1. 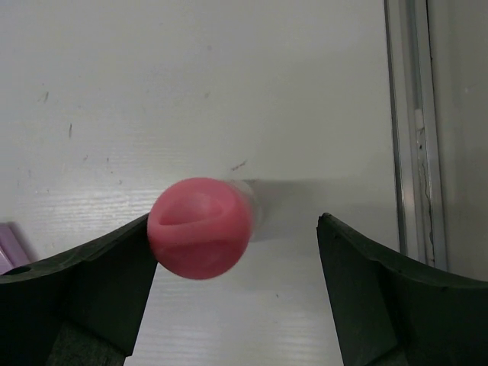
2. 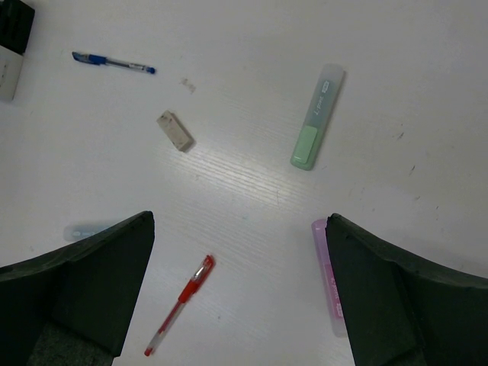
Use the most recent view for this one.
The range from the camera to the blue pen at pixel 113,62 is 42 cm.
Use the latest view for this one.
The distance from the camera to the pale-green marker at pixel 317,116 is 32 cm.
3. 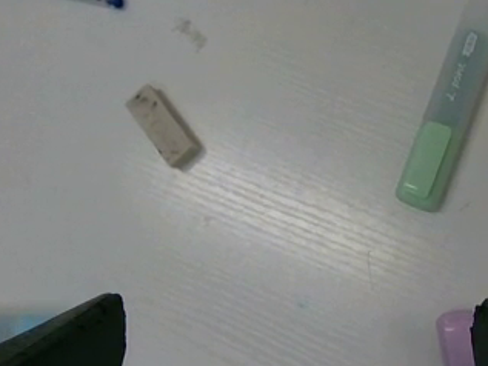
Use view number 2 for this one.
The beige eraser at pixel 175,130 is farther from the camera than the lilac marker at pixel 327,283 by 7 cm.
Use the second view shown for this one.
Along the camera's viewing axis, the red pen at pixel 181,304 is 36 cm out.
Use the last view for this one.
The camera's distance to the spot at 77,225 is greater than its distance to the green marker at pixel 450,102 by 10 cm.
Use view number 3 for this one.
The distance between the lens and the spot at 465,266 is 31 cm.
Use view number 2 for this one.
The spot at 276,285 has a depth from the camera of 33 cm.
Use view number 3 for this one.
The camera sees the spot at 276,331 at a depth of 35 cm.
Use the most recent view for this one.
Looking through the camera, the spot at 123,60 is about 42 cm away.
